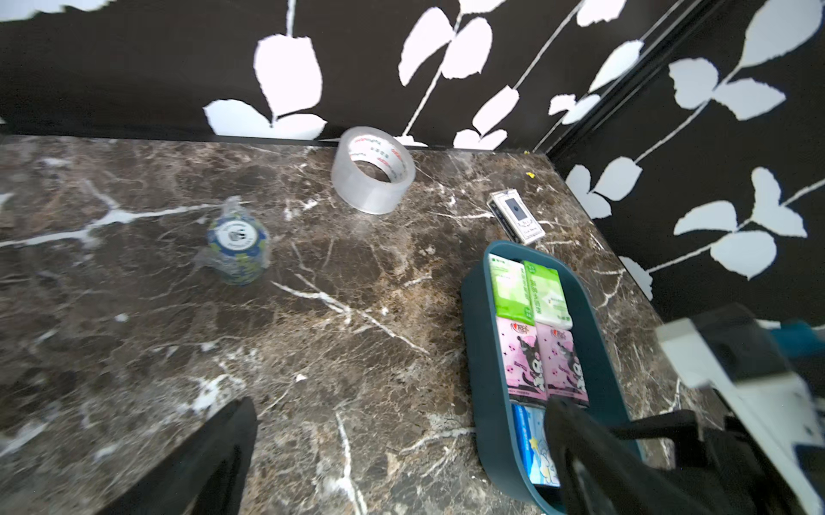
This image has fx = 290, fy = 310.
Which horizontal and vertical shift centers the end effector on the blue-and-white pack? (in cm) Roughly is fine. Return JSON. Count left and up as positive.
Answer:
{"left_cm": -11, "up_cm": -16}
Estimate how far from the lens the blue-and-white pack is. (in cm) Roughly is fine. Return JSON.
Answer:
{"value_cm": 24}
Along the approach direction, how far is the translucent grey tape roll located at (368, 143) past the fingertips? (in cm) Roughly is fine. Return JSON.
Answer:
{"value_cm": 34}
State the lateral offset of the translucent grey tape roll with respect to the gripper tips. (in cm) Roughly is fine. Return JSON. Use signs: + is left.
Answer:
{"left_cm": 5}
